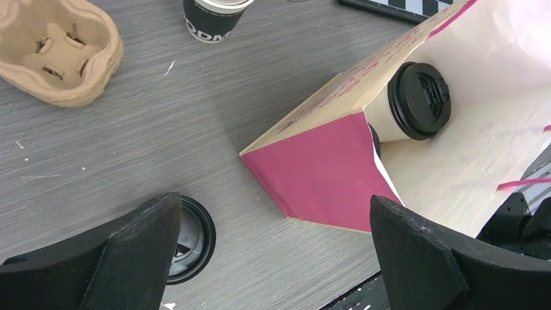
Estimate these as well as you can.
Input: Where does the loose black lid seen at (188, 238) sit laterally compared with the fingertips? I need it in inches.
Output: Approximately 3.9 in to the left.
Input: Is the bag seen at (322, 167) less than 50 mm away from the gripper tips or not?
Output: nope
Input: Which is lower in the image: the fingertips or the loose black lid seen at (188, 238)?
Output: In the image, the loose black lid seen at (188, 238) appears lower than the fingertips.
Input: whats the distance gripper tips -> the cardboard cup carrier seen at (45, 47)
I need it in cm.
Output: About 34.1 cm straight-line.
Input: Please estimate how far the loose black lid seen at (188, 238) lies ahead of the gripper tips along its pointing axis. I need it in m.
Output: Around 0.081 m to go.
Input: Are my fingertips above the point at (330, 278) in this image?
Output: Yep.
